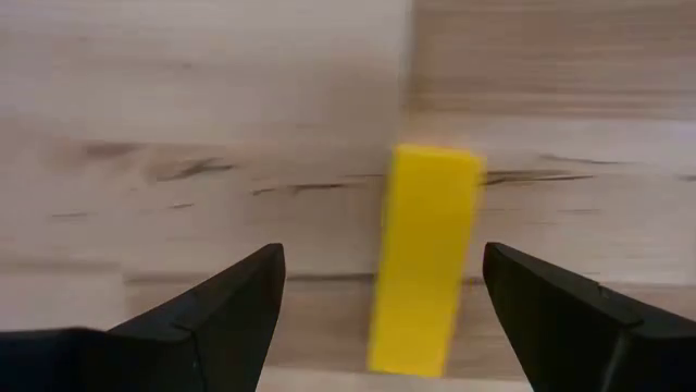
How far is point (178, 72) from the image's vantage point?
112mm

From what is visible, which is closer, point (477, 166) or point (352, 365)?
point (477, 166)

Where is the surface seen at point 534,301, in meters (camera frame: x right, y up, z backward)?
(0.041, -0.024, -0.081)

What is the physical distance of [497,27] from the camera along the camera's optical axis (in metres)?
0.10

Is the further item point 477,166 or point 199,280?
point 199,280

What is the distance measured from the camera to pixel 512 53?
10.7 centimetres

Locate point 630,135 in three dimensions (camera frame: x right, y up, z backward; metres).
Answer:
(0.089, 0.020, -0.113)

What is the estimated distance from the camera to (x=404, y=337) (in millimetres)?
125

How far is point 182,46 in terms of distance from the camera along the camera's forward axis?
110 millimetres

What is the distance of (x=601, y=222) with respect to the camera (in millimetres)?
122

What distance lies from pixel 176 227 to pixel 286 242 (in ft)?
0.13

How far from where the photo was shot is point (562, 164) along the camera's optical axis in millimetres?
117

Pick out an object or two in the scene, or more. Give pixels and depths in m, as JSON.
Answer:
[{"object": "loose yellow bar block", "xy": [423, 261], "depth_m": 0.116}]

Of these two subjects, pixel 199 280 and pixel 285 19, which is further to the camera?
pixel 199 280

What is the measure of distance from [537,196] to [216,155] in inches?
4.35

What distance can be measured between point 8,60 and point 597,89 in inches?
7.41

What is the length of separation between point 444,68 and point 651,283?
4.33 inches

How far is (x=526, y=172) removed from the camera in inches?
4.65
